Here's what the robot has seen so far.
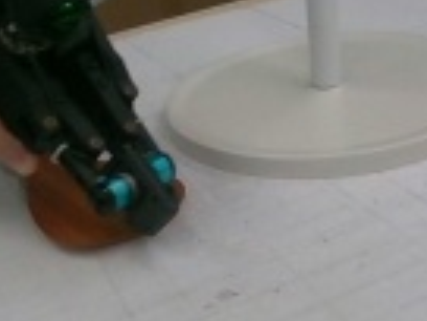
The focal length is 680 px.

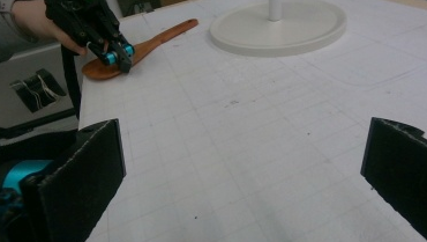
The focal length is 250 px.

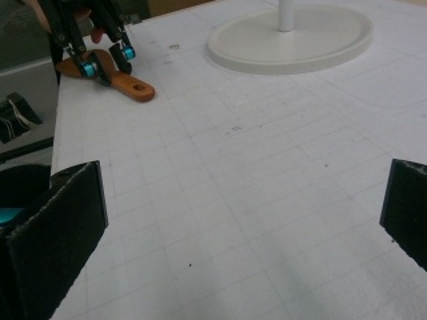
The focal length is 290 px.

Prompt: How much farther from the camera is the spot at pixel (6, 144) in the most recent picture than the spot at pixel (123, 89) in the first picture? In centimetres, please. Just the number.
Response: 138.7

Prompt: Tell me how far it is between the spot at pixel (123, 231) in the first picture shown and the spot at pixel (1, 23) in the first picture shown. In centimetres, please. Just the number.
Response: 10.8

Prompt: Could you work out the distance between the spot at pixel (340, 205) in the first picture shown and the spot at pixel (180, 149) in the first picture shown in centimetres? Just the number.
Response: 12.1

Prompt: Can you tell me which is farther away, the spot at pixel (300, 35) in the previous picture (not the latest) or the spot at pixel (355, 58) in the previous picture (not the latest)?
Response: spot at pixel (300, 35) in the previous picture (not the latest)

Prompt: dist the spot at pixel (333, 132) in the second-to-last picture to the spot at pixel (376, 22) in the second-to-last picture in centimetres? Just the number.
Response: 25.0

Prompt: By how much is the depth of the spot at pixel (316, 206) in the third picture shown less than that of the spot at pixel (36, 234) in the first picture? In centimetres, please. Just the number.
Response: 17.3

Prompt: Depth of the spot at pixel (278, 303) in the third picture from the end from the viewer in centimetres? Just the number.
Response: 27.2

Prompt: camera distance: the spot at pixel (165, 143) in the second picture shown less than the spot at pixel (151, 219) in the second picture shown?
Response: no

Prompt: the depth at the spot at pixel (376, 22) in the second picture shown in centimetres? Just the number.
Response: 35.5

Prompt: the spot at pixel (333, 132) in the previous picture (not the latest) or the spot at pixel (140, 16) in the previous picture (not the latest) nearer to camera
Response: spot at pixel (333, 132) in the previous picture (not the latest)

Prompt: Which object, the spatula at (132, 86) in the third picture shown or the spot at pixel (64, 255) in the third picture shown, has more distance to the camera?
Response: spatula at (132, 86) in the third picture shown

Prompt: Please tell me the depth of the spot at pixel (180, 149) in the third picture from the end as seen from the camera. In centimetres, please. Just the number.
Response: 41.6

